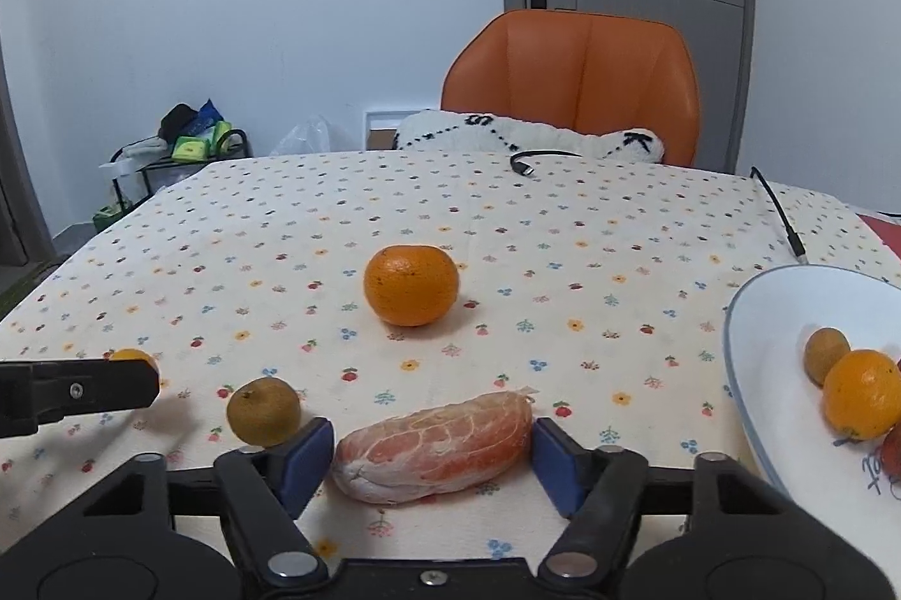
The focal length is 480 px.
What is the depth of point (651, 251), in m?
0.277
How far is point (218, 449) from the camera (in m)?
0.167
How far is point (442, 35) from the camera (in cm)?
141.9
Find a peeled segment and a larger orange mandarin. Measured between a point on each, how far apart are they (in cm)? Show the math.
Peeled segment: at (443, 450), depth: about 14.0 cm
Larger orange mandarin: at (411, 283), depth: about 20.4 cm
Gap in the image plane: about 5.6 cm
Depth gap = 20.4 - 14.0 = 6.4 cm
Total distance = sqrt(gap in the image plane^2 + depth gap^2) = sqrt(5.6^2 + 6.4^2) = 8.5 cm
